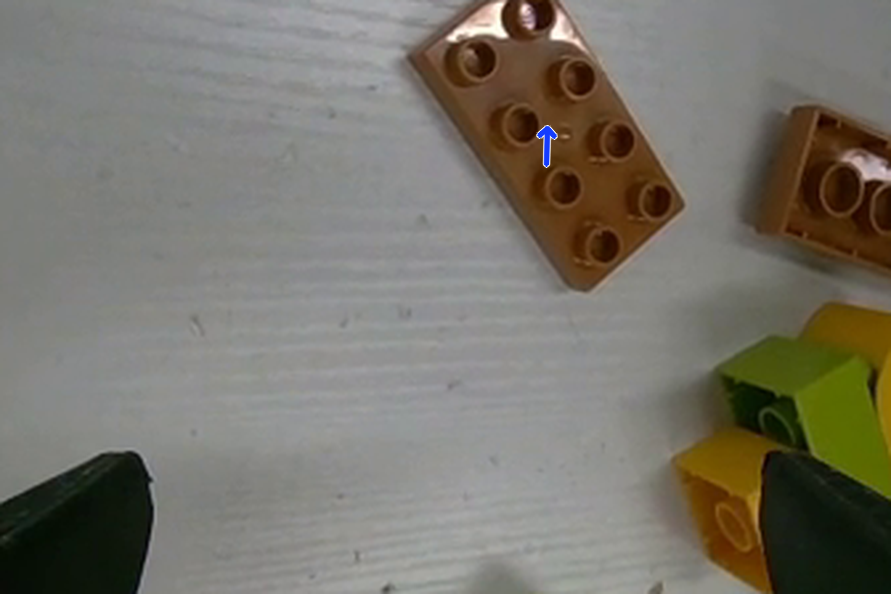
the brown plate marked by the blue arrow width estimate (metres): 0.03
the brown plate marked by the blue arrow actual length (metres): 0.06
